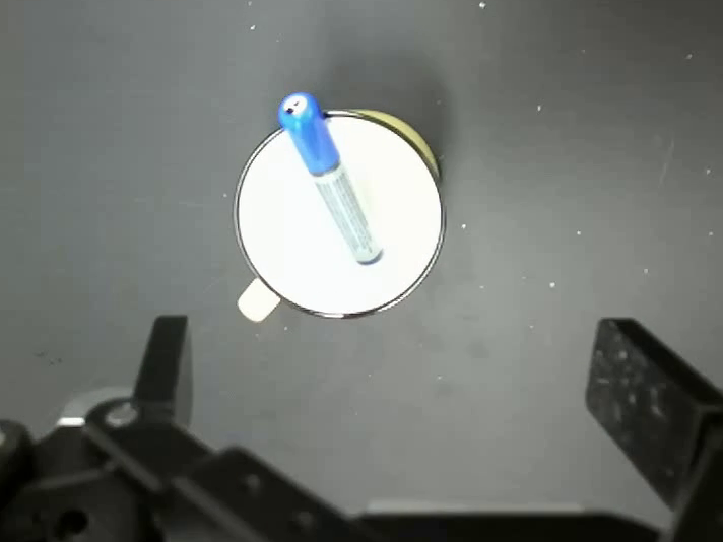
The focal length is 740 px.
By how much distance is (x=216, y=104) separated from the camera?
424 millimetres

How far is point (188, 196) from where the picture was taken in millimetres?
440

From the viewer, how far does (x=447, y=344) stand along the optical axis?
44.4 centimetres

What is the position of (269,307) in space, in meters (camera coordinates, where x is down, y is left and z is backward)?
(0.022, 0.055, -0.442)

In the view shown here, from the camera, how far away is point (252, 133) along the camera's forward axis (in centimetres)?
42.6

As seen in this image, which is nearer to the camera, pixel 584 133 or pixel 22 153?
pixel 584 133

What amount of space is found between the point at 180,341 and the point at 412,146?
8.22 inches

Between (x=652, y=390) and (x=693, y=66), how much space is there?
0.294 m

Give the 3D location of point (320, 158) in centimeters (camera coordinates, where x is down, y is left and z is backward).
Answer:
(-5.0, 1.9, -32.9)

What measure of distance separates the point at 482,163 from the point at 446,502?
20.8 centimetres

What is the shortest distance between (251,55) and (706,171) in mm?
244

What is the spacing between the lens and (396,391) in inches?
17.95

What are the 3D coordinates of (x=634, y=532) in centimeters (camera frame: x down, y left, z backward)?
(3.3, -3.4, -10.0)

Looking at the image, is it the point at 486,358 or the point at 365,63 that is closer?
the point at 365,63

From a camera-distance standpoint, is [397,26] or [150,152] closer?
[397,26]

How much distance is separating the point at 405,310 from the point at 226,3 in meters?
0.202

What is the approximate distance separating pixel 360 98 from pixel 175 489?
0.346 metres

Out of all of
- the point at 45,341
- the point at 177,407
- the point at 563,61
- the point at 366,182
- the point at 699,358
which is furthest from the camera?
the point at 45,341

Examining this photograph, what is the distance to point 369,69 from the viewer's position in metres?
0.408

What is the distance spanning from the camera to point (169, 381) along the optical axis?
0.124 m

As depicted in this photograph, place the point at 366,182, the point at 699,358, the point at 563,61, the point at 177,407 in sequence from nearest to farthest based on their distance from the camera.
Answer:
the point at 177,407
the point at 366,182
the point at 563,61
the point at 699,358

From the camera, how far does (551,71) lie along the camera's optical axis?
39.8 cm

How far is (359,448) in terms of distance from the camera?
469 millimetres
